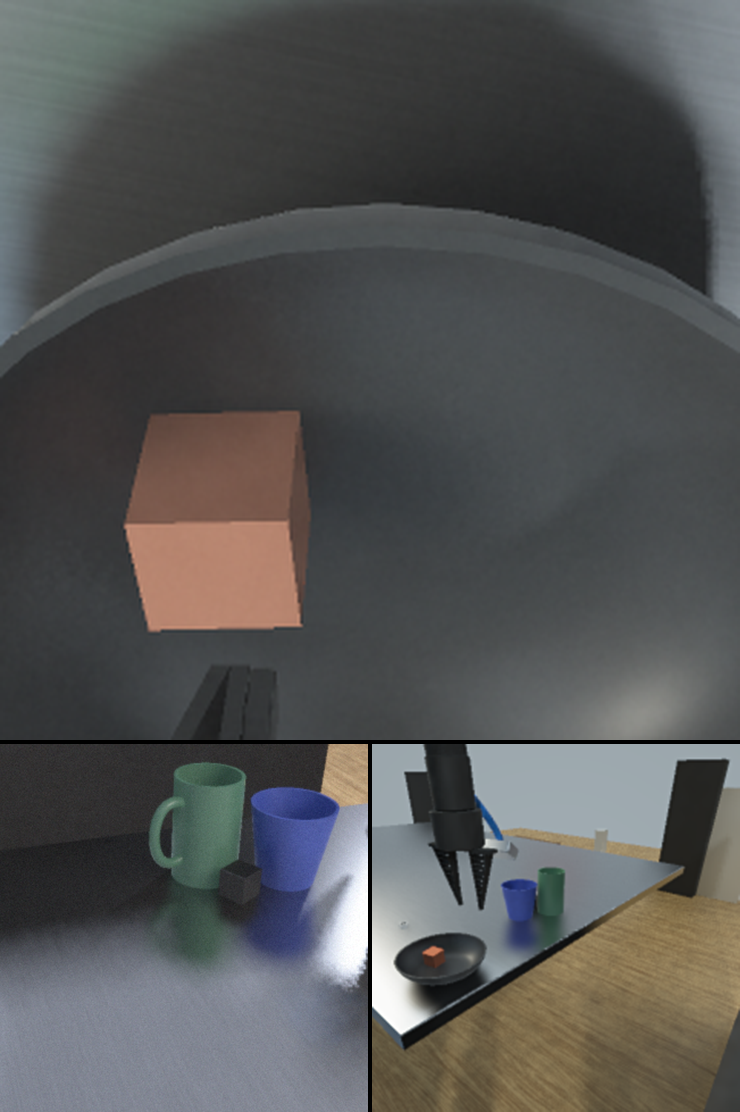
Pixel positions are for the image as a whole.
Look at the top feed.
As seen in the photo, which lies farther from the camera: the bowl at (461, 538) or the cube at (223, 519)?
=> the bowl
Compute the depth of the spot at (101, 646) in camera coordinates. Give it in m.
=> approx. 0.244m
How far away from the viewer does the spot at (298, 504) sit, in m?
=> approx. 0.219m
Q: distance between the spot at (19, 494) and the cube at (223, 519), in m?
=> approx. 0.037m
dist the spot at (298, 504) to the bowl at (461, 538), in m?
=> approx. 0.038m
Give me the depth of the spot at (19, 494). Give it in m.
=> approx. 0.219m
